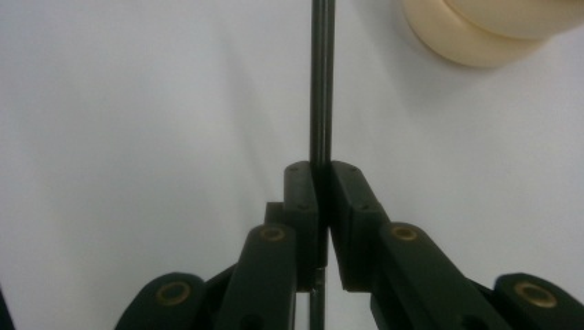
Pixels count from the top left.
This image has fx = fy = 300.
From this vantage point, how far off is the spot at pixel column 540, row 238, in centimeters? 19
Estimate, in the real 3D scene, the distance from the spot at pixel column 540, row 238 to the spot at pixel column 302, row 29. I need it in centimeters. 20
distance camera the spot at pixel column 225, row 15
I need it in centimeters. 18
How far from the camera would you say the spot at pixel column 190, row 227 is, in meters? 0.17
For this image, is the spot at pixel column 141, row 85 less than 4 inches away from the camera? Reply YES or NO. NO.
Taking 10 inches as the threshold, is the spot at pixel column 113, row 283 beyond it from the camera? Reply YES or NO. NO.
